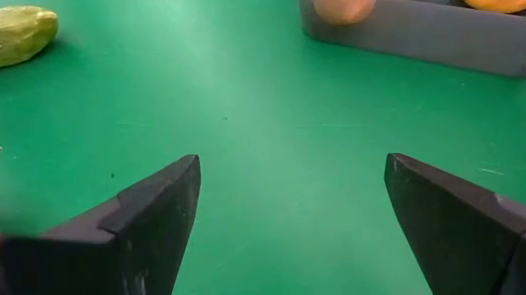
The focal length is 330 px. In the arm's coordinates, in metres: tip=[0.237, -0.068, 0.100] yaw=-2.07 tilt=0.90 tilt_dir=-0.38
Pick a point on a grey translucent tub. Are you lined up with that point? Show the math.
Grey translucent tub: at (415, 23)
Where the gripper would land if lowered vertically: (301, 236)
Error right in the picture ≈ 0.088 m
Error up in the picture ≈ 0.130 m
Picture right, in the arm's axes = (cos(yaw), sin(yaw)) = (cos(-2.07), sin(-2.07)) = (-0.479, -0.878)
Picture up, in the arm's axes = (-sin(yaw), cos(yaw)) = (0.878, -0.479)
Move = error right · picture right + error up · picture up = 0.088 · (-0.479, -0.878) + 0.130 · (0.878, -0.479) = (0.072, -0.140) m
Target = tip + move = (0.237, -0.068) + (0.072, -0.140) = (0.309, -0.208) m
Length of the move = √(0.072² + (-0.140)²) = 0.157 m
Lined up (within 0.02 m)? 0.157 ≥ 0.02, so no
